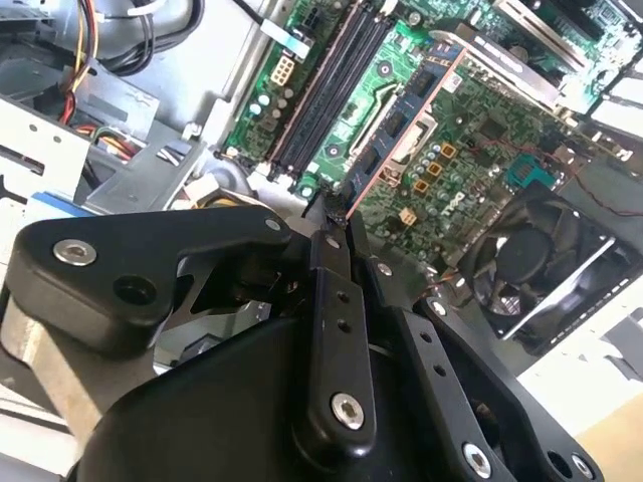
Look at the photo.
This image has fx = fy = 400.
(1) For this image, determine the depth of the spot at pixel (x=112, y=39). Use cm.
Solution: 30.2 cm
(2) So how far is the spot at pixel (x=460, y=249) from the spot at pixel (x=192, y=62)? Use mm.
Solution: 290 mm
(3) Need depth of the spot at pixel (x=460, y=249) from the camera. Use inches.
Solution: 15.1 in
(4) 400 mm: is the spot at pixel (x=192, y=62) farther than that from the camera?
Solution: no
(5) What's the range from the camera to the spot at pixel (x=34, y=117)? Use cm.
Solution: 17.4 cm
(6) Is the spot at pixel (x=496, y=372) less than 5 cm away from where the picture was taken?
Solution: no
